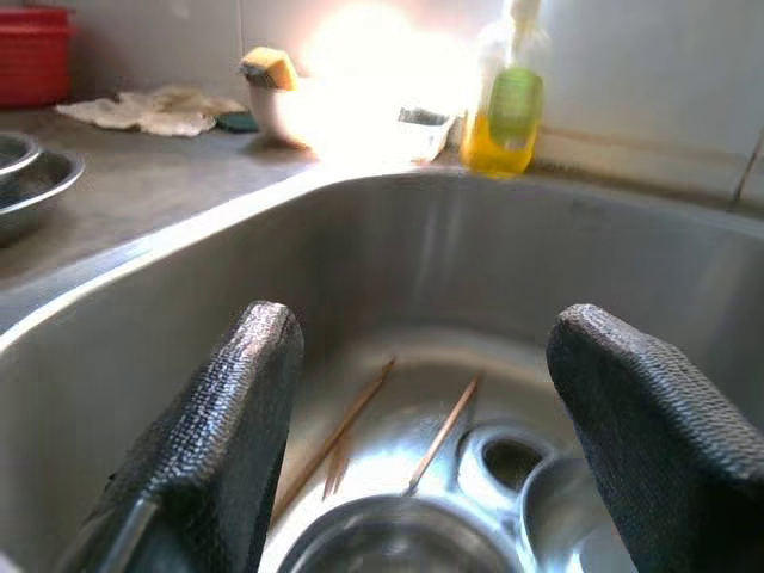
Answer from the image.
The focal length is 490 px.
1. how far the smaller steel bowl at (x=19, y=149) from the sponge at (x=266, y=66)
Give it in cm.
about 23.5 centimeters
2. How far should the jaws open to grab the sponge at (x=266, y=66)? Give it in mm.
about 37 millimeters
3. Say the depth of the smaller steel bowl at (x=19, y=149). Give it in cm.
about 29.1 centimeters
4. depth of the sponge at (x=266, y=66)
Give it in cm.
about 46.0 centimeters
